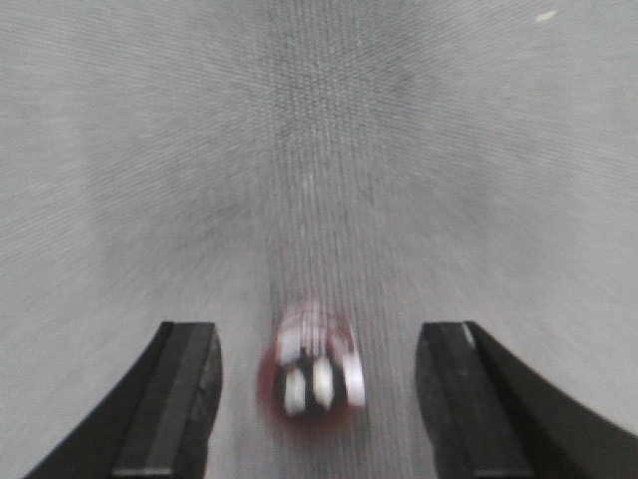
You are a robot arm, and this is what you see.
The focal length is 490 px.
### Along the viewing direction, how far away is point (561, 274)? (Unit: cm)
16.9 cm

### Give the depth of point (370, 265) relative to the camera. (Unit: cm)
16.6 cm

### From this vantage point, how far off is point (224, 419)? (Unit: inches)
6.6 in

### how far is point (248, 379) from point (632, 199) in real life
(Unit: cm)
14.4 cm

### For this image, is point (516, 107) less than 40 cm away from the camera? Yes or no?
yes

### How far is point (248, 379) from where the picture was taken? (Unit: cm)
16.7 cm

